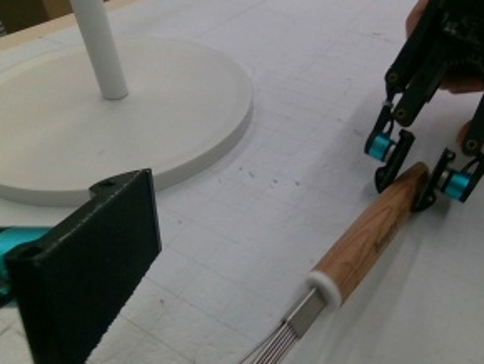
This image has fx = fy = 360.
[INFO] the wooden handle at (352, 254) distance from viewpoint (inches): 7
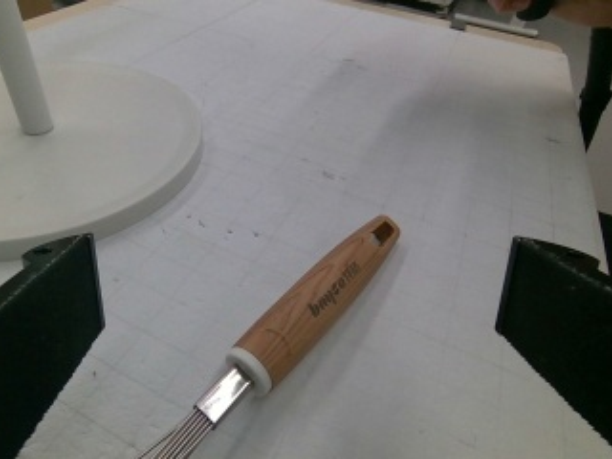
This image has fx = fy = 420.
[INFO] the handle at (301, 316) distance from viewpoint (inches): 6
